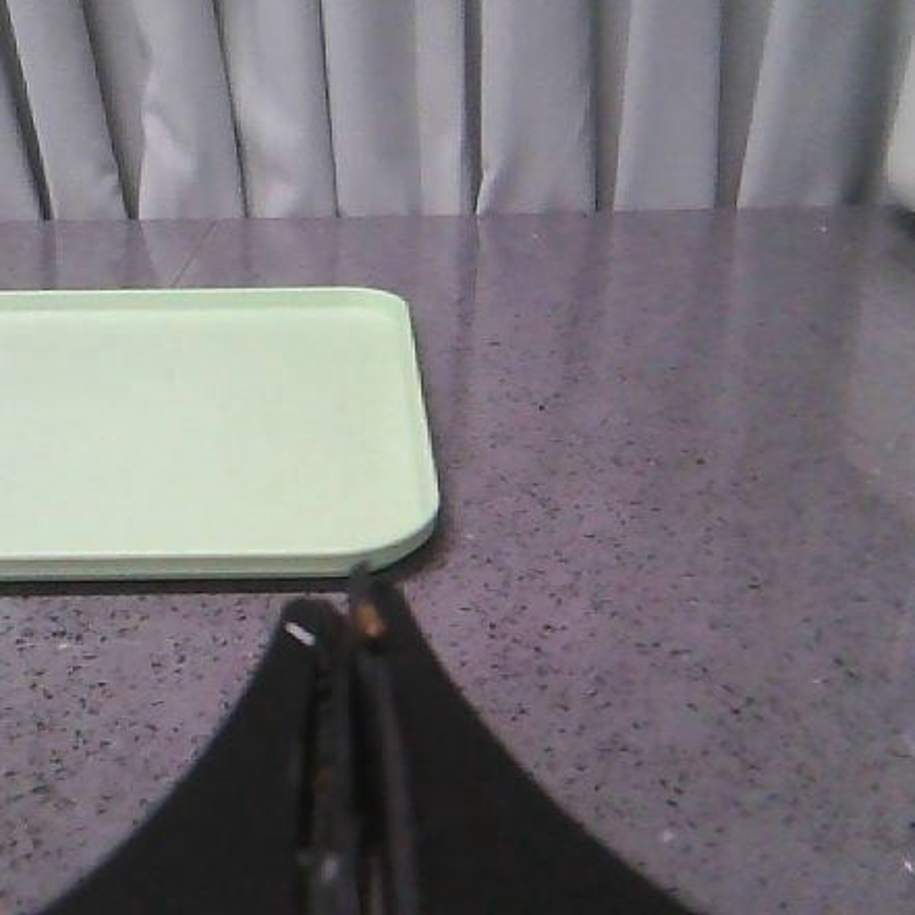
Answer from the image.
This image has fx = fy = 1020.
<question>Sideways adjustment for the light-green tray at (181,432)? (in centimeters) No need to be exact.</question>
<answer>6 centimeters to the left.</answer>
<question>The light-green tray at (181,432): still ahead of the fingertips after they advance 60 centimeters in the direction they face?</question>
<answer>No.</answer>
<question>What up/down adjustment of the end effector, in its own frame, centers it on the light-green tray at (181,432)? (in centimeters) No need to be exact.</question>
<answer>8 centimeters down.</answer>
